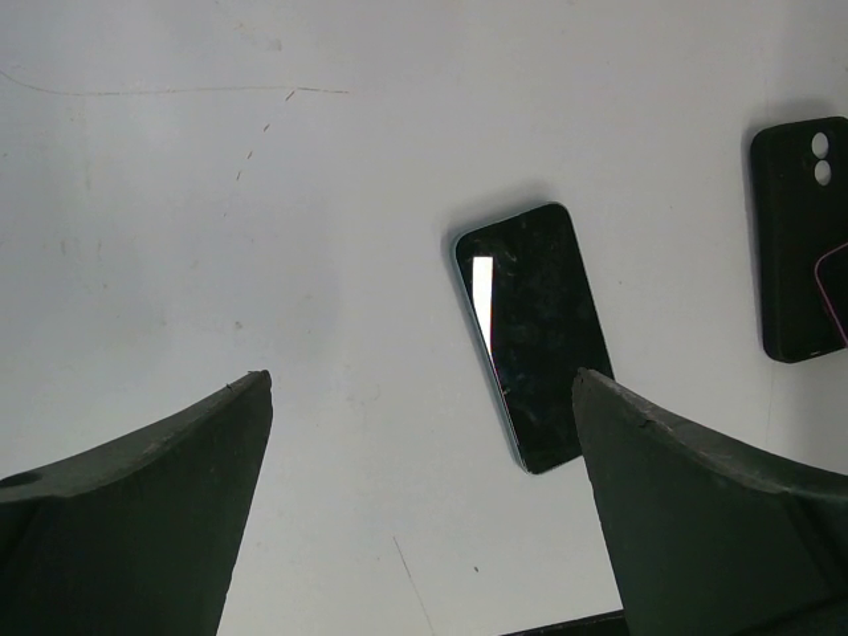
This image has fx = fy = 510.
To be in line with the black phone case at <802, 212>, the fingertips should slide 9.7 in to the right.
Projected onto the approach axis, the distance from the fingertips to the black phone case at <802, 212> comes to 6.8 in.
